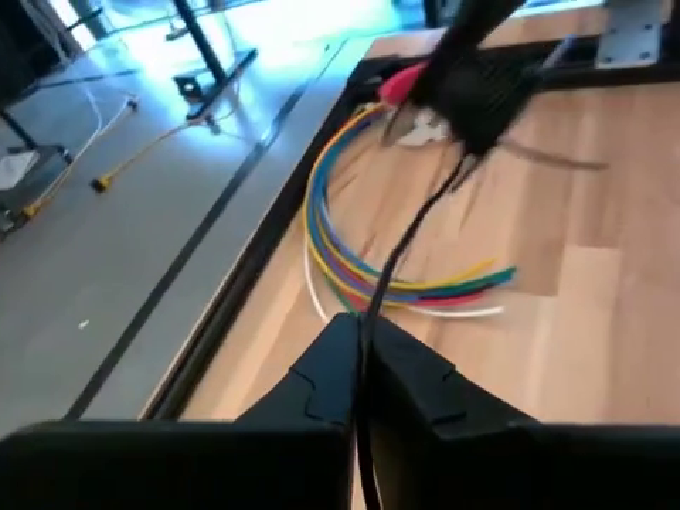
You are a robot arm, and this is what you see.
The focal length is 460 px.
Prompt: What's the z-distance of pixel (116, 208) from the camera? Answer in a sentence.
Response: It's about 2.36 m away.

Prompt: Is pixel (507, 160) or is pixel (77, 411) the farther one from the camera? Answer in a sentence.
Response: Pixel (77, 411), it's more distant.

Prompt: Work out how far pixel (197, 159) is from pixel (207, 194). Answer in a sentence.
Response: I get 0.37 m.

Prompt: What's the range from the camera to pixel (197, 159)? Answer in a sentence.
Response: Its depth is about 2.44 m.

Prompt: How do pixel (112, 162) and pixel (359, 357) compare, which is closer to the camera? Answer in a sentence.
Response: The nearer one is pixel (359, 357).

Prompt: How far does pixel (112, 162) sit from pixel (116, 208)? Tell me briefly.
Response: About 0.56 m, straight-line.

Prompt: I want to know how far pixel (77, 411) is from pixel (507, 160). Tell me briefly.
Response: Roughly 1.64 m in a straight line.

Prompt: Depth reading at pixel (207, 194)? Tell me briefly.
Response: Looks like 2.18 m.

